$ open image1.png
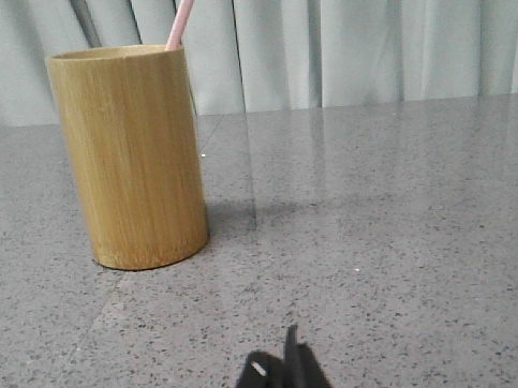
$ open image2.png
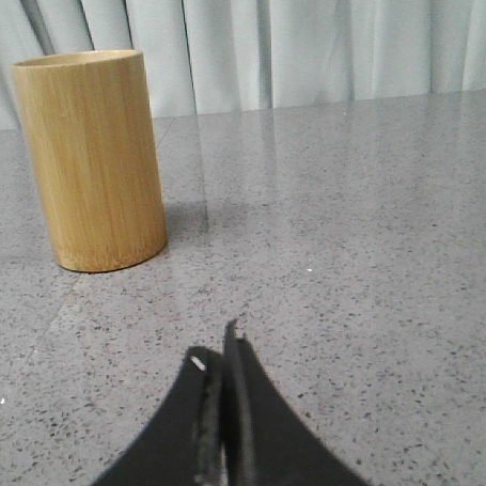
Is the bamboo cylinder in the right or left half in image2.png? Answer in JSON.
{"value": "left"}
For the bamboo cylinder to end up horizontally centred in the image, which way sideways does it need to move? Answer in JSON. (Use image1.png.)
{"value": "right"}
